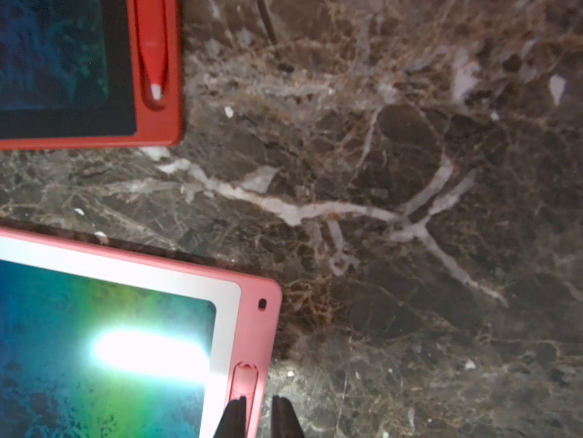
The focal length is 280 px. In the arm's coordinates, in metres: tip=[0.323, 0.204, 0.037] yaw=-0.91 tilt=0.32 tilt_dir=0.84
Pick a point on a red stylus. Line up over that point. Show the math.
Red stylus: pixel (148, 26)
Going straight down, the gripper lands at: (260, 379)
Error right in the picture ≈ -0.038 m
Error up in the picture ≈ 0.119 m
Picture right, in the arm's axes = (cos(yaw), sin(yaw)) = (cos(-0.91), sin(-0.91)) = (0.614, -0.790)
Picture up, in the arm's axes = (-sin(yaw), cos(yaw)) = (0.790, 0.614)
Move = error right × picture right + error up × picture up = -0.038 × (0.614, -0.790) + 0.119 × (0.790, 0.614) = (0.071, 0.103) m
Goal = tip + move = (0.323, 0.204) + (0.071, 0.103) = (0.394, 0.307) m
Length of the move = √(0.071² + 0.103²) = 0.125 m
Lined up already (within 0.02 m)? 0.125 ≥ 0.02, so no
